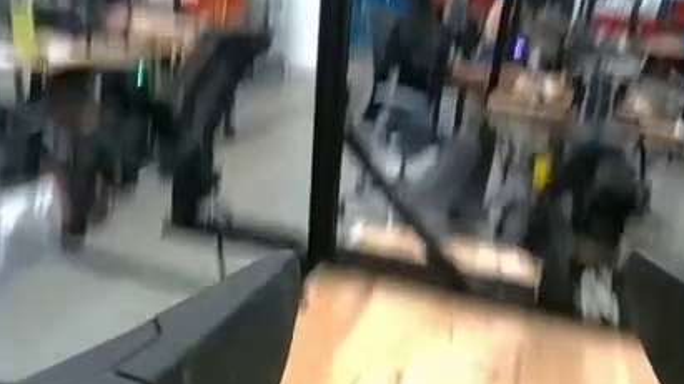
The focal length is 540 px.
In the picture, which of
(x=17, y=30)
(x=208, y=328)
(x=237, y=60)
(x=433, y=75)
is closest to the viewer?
(x=208, y=328)

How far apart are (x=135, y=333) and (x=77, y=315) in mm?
2439

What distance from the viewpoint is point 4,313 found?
225.2 cm

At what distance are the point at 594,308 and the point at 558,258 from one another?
1.170ft

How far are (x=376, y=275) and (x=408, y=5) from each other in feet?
7.386

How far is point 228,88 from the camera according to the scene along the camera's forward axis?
993 millimetres

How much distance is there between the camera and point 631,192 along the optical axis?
495mm

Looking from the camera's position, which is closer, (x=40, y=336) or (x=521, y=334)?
(x=521, y=334)

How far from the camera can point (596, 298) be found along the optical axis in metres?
0.770

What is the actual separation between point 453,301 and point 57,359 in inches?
66.71

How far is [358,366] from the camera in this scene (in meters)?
0.673

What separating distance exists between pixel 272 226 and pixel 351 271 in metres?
0.182

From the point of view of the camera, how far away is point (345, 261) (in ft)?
2.966

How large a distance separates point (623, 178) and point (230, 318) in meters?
0.515

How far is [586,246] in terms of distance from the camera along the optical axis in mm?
499

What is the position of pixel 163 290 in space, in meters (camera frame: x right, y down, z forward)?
(-0.752, 0.420, 2.432)

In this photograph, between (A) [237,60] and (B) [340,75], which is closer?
(B) [340,75]

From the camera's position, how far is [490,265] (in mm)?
882

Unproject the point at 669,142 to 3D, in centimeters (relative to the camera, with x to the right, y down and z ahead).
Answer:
(137.3, -20.9, 210.3)

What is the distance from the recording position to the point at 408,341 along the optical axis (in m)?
0.722

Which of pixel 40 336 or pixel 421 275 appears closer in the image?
pixel 421 275

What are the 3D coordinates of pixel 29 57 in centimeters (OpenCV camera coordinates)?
(-161.0, -70.3, 301.5)

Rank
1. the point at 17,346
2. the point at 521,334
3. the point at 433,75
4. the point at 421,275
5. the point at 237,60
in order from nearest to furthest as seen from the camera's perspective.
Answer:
the point at 521,334
the point at 421,275
the point at 237,60
the point at 17,346
the point at 433,75
